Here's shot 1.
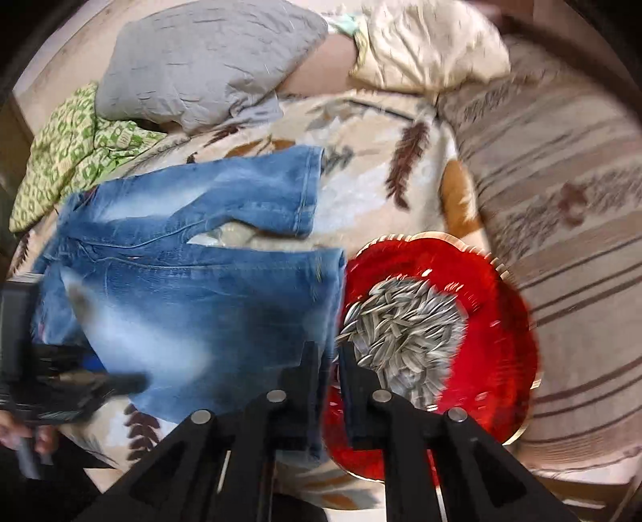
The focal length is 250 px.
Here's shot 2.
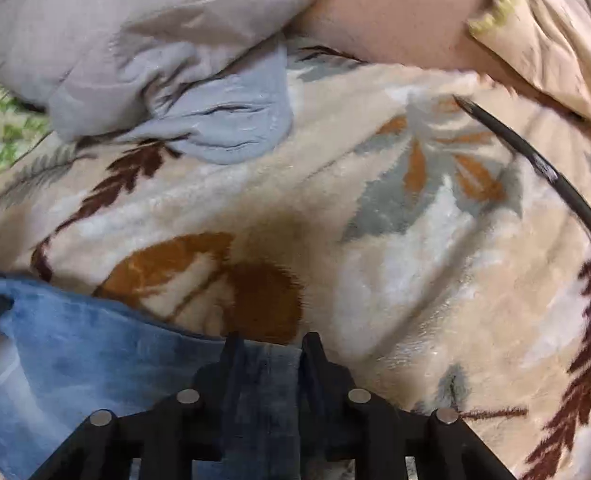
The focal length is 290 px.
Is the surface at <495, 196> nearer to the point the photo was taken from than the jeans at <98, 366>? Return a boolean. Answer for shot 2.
False
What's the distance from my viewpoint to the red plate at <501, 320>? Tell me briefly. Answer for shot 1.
I'd say 18.8 cm.
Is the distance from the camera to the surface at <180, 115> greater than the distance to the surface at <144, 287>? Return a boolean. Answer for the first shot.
True
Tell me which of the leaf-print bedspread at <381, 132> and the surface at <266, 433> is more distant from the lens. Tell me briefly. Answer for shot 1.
The leaf-print bedspread at <381, 132> is the more distant one.
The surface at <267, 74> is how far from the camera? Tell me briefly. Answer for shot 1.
Around 34.1 cm.
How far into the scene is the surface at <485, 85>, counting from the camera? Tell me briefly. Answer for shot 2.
Close to 19.5 cm.
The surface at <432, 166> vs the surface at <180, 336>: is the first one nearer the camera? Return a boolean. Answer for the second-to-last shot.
False
